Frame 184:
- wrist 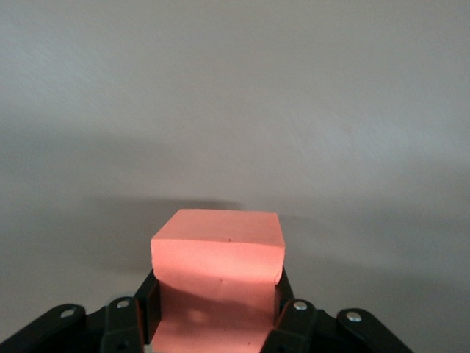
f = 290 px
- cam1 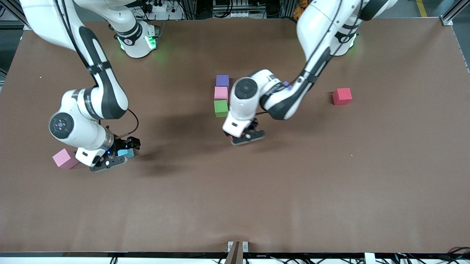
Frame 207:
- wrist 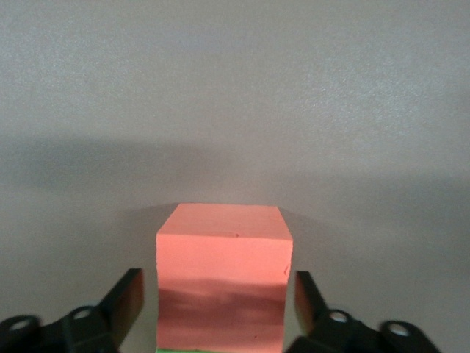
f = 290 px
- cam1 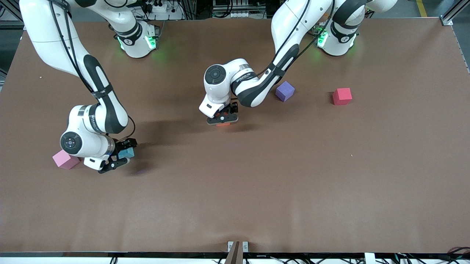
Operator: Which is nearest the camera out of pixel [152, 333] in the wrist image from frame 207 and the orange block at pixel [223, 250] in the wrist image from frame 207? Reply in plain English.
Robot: Pretty sure it's the orange block at pixel [223, 250] in the wrist image from frame 207.
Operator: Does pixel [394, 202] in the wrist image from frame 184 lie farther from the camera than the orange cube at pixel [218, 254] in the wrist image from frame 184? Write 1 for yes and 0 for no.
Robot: 1
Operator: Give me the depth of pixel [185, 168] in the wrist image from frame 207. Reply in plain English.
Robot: Looks like 17.6 cm.
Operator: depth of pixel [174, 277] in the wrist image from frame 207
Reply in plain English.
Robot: Somewhere near 12.7 cm.
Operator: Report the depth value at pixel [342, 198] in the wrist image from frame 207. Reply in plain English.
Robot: Close to 17.9 cm.
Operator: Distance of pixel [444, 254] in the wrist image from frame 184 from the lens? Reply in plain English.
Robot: About 24.6 cm from the camera.
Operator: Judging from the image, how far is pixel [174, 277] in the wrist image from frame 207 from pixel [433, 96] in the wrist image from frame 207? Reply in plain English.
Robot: ~17.6 cm
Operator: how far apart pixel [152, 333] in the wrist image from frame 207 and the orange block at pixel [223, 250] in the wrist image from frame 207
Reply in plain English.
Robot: The distance is about 11.8 cm.
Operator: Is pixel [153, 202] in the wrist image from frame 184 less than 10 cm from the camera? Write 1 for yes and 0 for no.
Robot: 0
